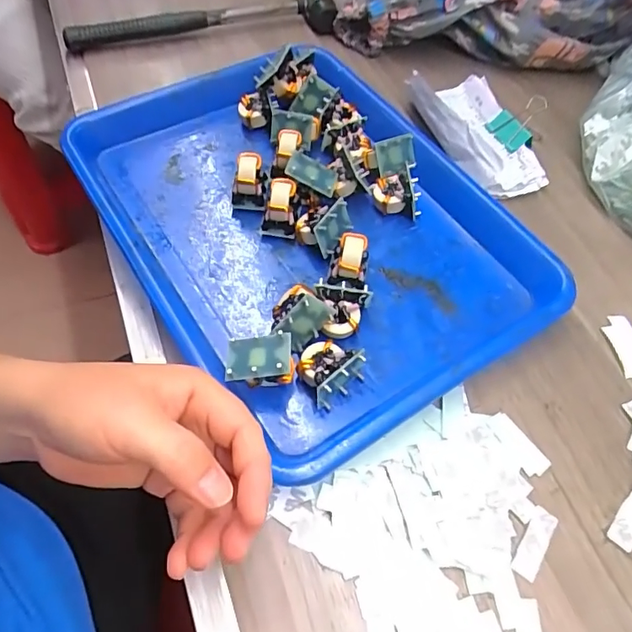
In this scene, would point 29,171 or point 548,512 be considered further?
point 29,171

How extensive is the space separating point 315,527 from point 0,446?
0.539ft

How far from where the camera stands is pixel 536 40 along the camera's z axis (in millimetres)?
461

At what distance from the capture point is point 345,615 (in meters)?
0.251

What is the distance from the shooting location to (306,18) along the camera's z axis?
520 mm

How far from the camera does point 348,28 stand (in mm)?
504

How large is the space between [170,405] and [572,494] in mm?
234

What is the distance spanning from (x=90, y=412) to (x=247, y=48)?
1.561 ft

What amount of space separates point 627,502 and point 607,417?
0.170 ft

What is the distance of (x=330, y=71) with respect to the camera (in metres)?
0.433

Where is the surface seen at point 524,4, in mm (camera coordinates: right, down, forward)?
(198, -295, 473)

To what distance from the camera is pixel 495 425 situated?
1.006 feet

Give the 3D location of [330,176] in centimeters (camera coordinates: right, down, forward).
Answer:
(1.1, -10.7, 37.8)

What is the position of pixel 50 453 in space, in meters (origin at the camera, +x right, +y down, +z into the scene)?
(-0.122, 0.064, 0.226)

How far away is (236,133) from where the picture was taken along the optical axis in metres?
0.427

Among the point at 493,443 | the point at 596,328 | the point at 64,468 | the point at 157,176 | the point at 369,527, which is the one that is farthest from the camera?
the point at 157,176

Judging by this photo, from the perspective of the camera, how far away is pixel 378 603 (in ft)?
0.831

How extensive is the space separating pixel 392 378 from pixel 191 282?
0.152 metres

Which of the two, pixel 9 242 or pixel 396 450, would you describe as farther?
pixel 9 242

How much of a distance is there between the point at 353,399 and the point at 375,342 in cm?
4.2

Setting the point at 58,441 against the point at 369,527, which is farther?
the point at 369,527

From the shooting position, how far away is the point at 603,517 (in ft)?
0.932

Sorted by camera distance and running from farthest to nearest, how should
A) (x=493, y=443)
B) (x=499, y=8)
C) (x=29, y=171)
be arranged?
(x=29, y=171), (x=499, y=8), (x=493, y=443)
